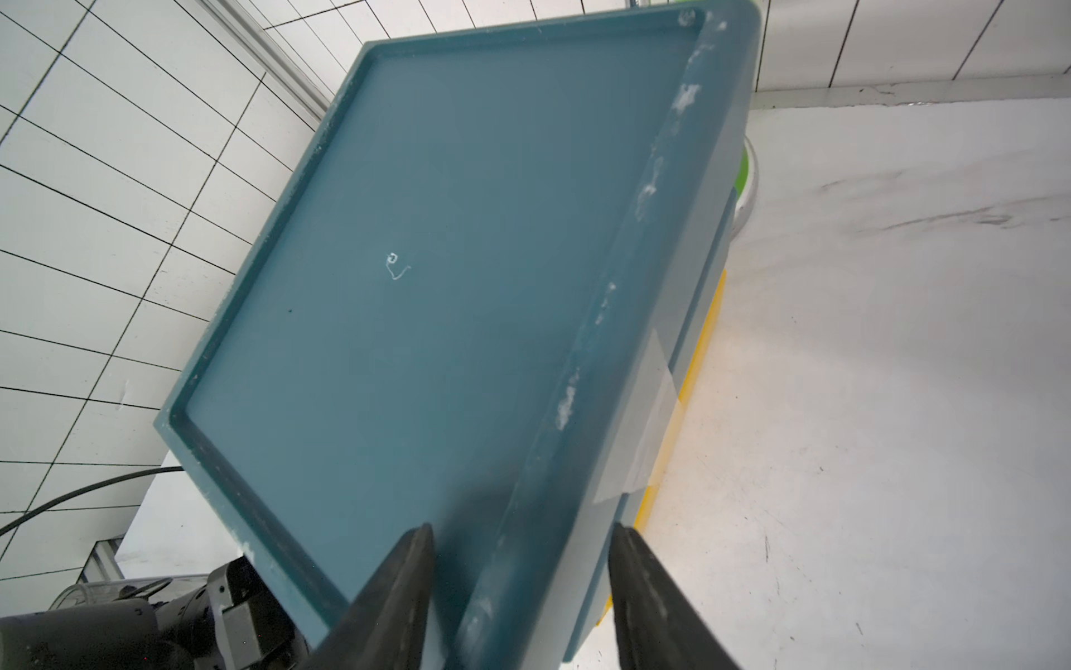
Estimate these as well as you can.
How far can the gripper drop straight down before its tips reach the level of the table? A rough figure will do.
217 millimetres

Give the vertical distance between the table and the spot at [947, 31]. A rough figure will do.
31 millimetres

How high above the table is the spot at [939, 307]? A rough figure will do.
0 millimetres

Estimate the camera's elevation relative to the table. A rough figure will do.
315 millimetres

